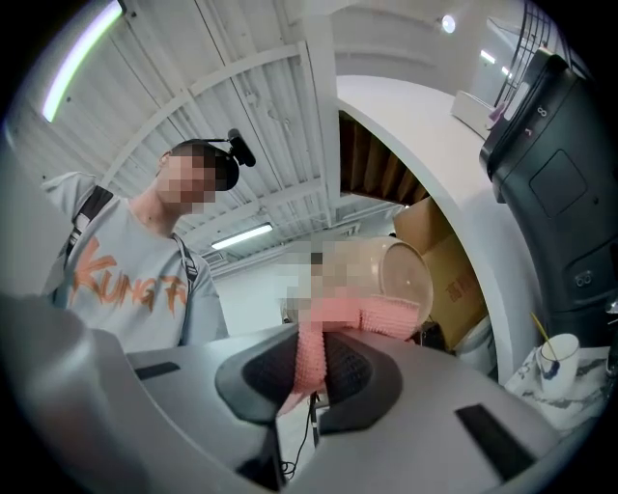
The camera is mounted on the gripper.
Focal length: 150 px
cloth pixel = 333,323
